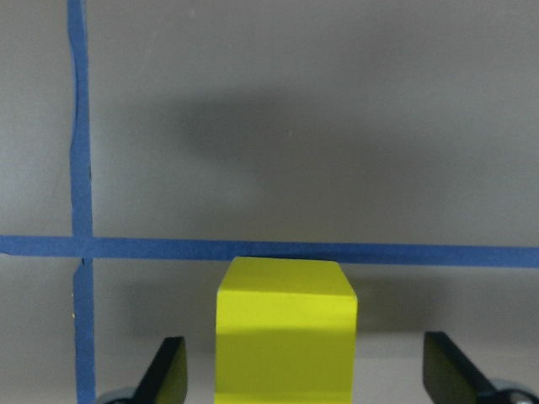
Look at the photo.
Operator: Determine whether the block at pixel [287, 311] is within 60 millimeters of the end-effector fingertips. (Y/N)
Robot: Y
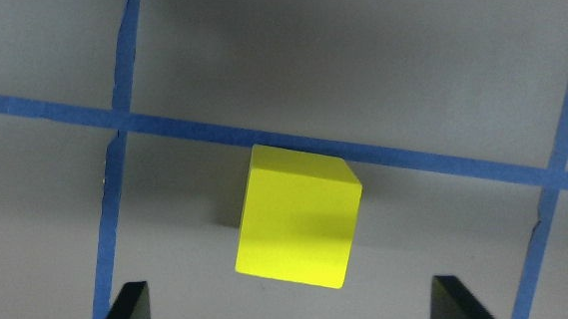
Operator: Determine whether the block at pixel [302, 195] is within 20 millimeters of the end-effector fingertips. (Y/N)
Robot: N
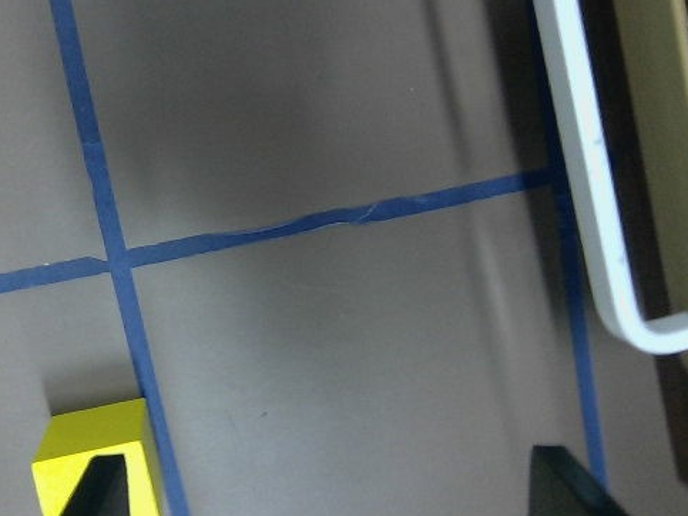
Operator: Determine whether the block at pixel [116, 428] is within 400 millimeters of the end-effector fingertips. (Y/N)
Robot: Y
